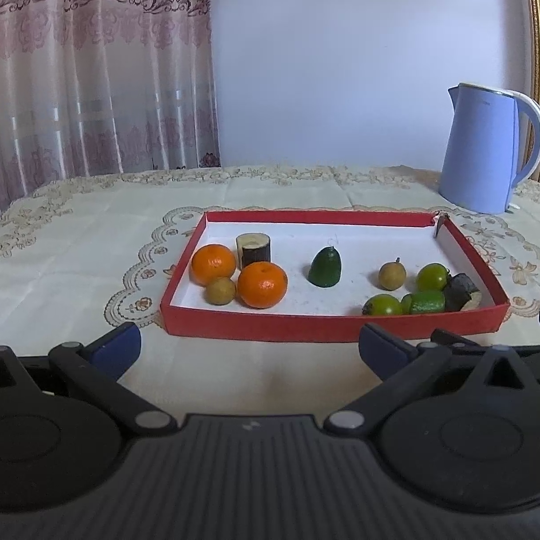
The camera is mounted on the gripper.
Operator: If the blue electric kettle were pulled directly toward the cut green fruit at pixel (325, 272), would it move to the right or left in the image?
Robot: left
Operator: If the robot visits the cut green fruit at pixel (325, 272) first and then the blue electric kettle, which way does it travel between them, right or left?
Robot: right
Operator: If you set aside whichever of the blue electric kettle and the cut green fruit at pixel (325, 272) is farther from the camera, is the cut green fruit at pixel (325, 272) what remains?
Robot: yes
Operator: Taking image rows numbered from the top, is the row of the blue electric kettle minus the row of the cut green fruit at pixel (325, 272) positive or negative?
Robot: negative
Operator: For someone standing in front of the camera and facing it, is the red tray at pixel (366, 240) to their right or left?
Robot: left
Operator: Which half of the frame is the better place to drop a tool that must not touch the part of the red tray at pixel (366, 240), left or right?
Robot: left
